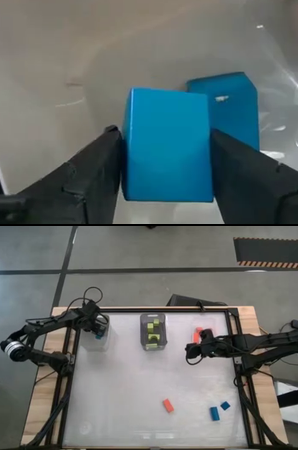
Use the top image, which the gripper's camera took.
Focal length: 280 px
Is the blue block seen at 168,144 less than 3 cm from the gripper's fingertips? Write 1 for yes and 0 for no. 1
